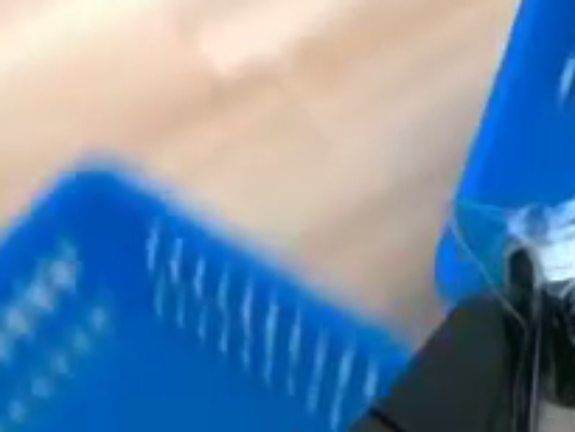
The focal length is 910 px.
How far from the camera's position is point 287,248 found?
0.905ft

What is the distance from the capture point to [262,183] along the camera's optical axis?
0.286 metres

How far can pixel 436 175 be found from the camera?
0.285m

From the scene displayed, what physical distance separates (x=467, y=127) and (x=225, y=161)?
0.077 meters

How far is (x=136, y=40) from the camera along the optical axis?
0.312 meters

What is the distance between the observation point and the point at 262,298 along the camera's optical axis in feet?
0.771

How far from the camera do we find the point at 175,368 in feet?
0.833

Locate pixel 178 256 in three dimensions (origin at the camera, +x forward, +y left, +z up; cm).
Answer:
(24.1, 2.6, -1.0)

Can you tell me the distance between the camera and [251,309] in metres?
0.240

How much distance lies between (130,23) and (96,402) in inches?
5.09

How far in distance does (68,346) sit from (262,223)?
0.065 metres

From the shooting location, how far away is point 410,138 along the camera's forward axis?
29.1 centimetres

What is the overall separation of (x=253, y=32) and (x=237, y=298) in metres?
0.109

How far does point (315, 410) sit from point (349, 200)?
0.068m

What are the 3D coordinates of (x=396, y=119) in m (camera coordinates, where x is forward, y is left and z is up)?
(0.295, -0.036, 0.031)

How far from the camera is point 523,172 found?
10.87 inches

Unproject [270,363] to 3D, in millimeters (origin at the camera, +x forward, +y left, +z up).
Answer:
(249, 3, -39)
